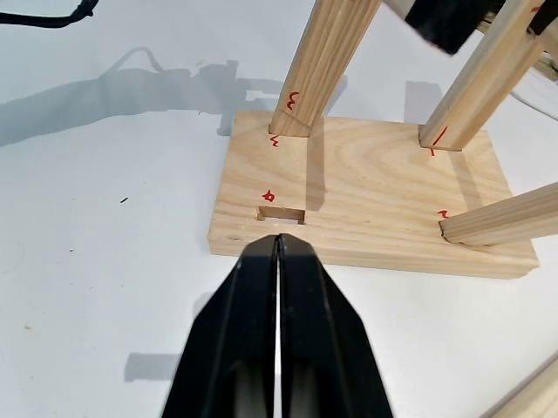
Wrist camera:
Camera-to-point (342, 232) range?
1: 63.4 centimeters
2: 18.7 centimeters
3: 34.4 centimeters
4: 116.7 centimeters
Answer: 2
Camera-to-point (121, 131) range?
1: 25.6 centimeters
2: 43.5 centimeters
Answer: 1
what depth is point (316, 197) at
1: 9.7 centimeters
2: 19.9 centimeters
3: 4.7 centimeters
Answer: 2
dist point (121, 131) to point (342, 232)?
1: 14.7 centimeters
2: 22.9 centimeters
3: 35.8 centimeters
Answer: 2
